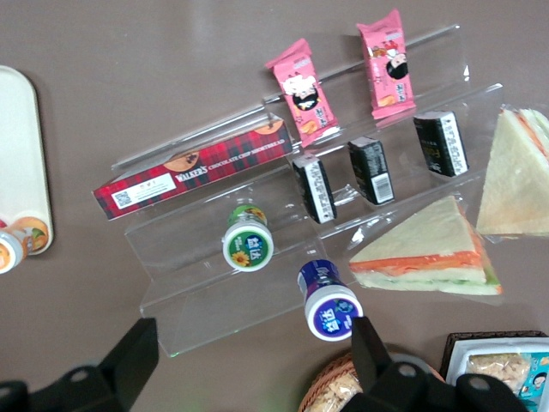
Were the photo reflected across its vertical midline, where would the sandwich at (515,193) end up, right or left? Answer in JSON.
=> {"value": "left"}
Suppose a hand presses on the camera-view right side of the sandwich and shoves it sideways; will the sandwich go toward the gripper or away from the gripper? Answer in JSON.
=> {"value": "toward the gripper"}
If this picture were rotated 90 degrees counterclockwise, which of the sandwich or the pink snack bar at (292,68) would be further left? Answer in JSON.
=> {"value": "the pink snack bar"}
